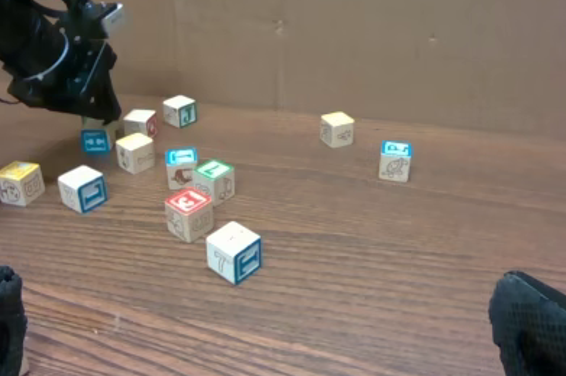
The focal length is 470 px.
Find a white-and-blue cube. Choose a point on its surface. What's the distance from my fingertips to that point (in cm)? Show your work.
Where the fingertips would meet: pixel (267, 293), depth ≈ 9.5 cm
White-and-blue cube: pixel (395, 149), depth ≈ 47.8 cm
Ahead = object depth - fingertip depth = 47.8 - 9.5 = 38.3 cm
Right of the fingertips ≈ 13.0 cm
Down from the fingertips ≈ -0.6 cm
Straight-line distance = √(ahead² + right² + down²) = √(38.3² + 13.0² + (-0.6)²) = 40.5 cm
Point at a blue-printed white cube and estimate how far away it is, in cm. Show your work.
Position in the image: (235, 245)
Edges: (214, 231), (254, 271)
Span in the image = √((254 - 214)² + (271 - 231)²) = 57 px
Actual span ≈ 4.3 cm
Depth = focal length × actual span / span in the image = 470 × 4.3 / 57 = 35.5 cm
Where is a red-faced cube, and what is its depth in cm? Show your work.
Position in the image: (190, 208)
Edges: (187, 188), (192, 240)
Span in the image = √((192 - 187)² + (240 - 188)²) = 52 px
Actual span ≈ 4.5 cm
Depth = focal length × actual span / span in the image = 470 × 4.5 / 52 = 40.7 cm
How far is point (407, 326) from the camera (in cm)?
31.7
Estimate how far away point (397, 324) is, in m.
0.319
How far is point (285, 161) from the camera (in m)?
0.525
